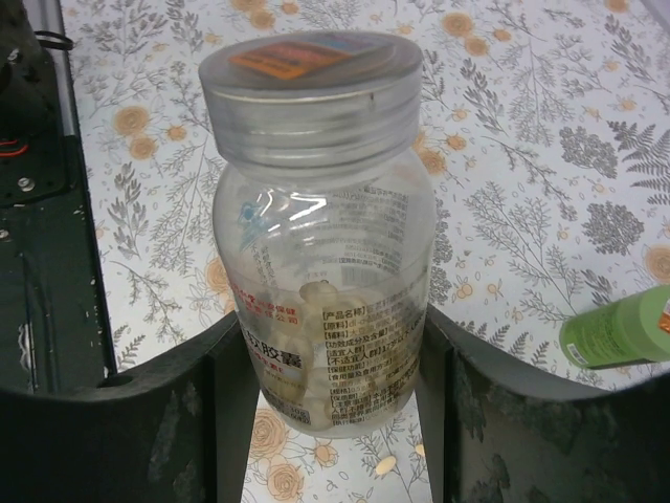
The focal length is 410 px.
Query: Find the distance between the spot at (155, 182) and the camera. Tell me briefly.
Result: Its depth is about 0.425 m.
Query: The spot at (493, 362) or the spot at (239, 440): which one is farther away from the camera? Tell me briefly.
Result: The spot at (239, 440) lies farther out.
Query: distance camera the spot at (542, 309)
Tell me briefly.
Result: Somewhere near 0.382 m.
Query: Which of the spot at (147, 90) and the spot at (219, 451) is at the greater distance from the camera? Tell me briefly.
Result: The spot at (147, 90) is the farther one.
